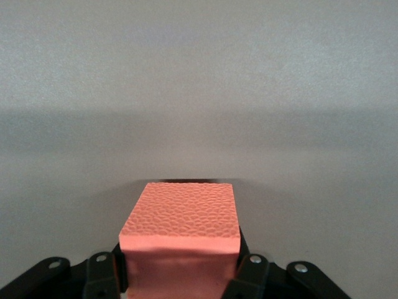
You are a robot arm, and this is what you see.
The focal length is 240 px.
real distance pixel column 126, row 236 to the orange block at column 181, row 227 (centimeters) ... 2.6
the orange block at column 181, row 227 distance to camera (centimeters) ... 11.7
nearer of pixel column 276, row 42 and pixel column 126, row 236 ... pixel column 126, row 236
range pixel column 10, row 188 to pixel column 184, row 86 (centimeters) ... 14.8
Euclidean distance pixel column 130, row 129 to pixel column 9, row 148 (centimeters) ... 8.7
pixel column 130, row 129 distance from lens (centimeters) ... 17.2
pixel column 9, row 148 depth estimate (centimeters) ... 17.1
